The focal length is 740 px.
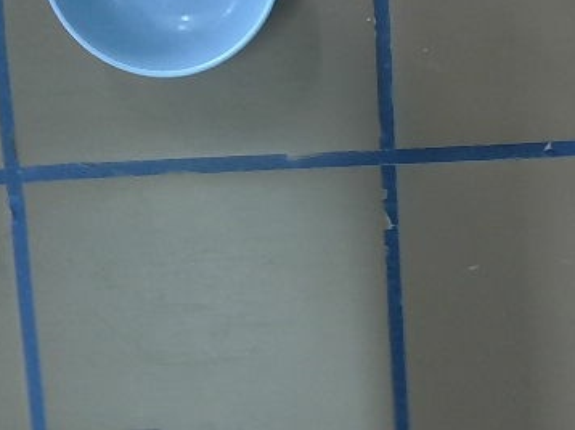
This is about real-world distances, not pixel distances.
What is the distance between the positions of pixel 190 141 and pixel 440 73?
0.165 m

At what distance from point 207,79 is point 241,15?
0.174ft

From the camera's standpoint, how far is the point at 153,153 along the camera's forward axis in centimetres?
48.1

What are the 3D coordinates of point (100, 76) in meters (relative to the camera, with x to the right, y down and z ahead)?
(-0.118, -0.088, 0.476)

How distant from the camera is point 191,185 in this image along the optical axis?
483 mm

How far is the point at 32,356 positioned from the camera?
50.7cm

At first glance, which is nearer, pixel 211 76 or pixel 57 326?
pixel 211 76

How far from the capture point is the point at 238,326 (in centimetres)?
49.5

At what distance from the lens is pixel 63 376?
50.8cm

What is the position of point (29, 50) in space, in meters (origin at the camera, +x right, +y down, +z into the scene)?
(-0.163, -0.104, 0.476)

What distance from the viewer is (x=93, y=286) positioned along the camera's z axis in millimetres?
497

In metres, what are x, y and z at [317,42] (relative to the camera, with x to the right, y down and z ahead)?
(0.019, -0.109, 0.464)

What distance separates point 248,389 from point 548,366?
0.198 m

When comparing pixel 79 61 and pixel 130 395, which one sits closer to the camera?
pixel 79 61

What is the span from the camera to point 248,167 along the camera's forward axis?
1.571 feet

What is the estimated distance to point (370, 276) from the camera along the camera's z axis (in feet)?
1.590

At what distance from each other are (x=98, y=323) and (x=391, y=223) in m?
0.202

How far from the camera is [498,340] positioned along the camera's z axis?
48.6cm

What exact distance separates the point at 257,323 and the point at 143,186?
4.55 inches

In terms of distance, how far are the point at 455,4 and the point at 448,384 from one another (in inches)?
9.70
